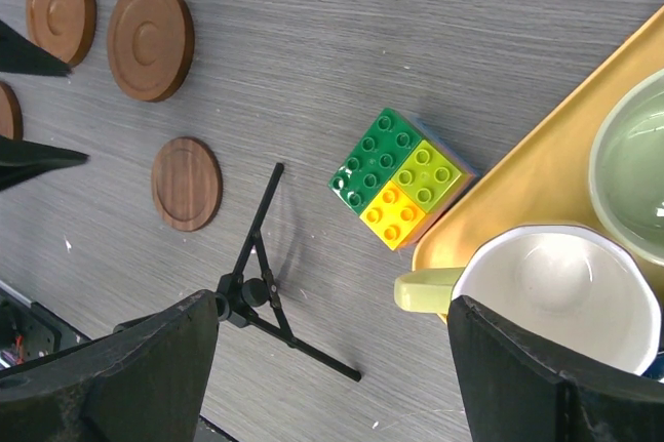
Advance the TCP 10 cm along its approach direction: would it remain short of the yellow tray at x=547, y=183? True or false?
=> True
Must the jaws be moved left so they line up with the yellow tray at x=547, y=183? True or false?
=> False
